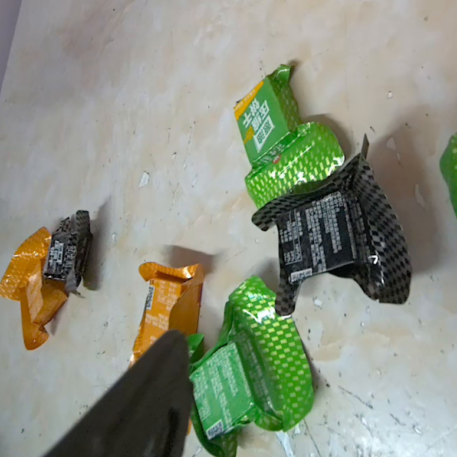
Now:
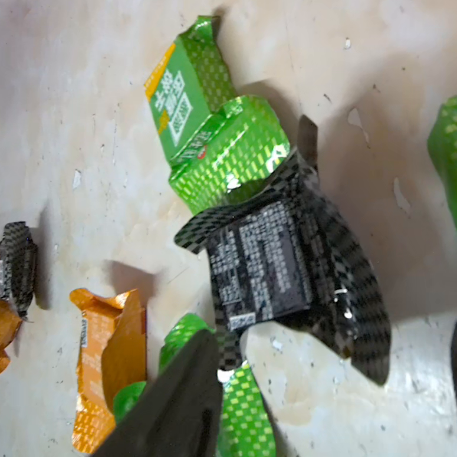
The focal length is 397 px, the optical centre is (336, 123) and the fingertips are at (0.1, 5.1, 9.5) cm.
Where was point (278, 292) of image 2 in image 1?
[332, 253]
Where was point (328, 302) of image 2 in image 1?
[365, 262]
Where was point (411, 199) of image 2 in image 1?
[426, 198]
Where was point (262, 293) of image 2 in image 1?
[319, 254]
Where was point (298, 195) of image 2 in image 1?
[349, 190]
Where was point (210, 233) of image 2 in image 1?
[281, 213]
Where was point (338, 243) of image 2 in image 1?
[376, 221]
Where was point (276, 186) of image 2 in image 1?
[335, 182]
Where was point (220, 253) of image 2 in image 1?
[287, 227]
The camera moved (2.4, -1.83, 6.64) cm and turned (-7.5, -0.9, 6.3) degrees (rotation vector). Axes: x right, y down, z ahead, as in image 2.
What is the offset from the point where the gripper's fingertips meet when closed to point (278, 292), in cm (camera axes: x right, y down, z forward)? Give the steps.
Match in image 1: (332, 253)
Lens distortion: small
With the camera's turn undone = (332, 253) rotated by (7.5, 0.9, -6.3) degrees = (349, 197)
Parallax in y = 197 - 292 = -95 px
Pixels from centre = 197 - 123 = 74 px
Depth = (focal length * move down - pixels from centre * move ahead) / parallax = (397 * (-1.83) - 74 * 6.64) / (-95) = (-726.51 - 491.36) / (-95) = -1217.87 / (-95) = 12.8 cm
Right of the camera ~ -1.9 cm
Down from the camera ~ 5.1 cm
From the fingertips = (right, down, depth) - fingertips = (-1.9, 5.1, 12.8) - (0.1, 5.1, 9.5) = (-2.0, 0.0, 3.3) cm
Would closing now pinch that exact spot? no
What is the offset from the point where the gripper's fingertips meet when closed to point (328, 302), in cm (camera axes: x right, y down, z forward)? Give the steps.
Match in image 1: (365, 262)
Lens distortion: small
With the camera's turn undone = (365, 262) rotated by (7.5, 0.9, -6.3) degrees = (382, 202)
Parallax in y = 202 - 302 = -100 px
Pixels from centre = 202 - 123 = 79 px
Depth = (focal length * move down - pixels from centre * move ahead) / parallax = (397 * (-1.83) - 79 * 6.64) / (-100) = (-726.51 - 524.56) / (-100) = -1251.07 / (-100) = 12.5 cm
Right of the camera ~ -0.2 cm
Down from the camera ~ 5.3 cm
From the fingertips = (right, down, depth) - fingertips = (-0.2, 5.3, 12.5) - (0.1, 5.1, 9.5) = (-0.3, 0.2, 3.0) cm
Would closing now pinch that exact spot? no
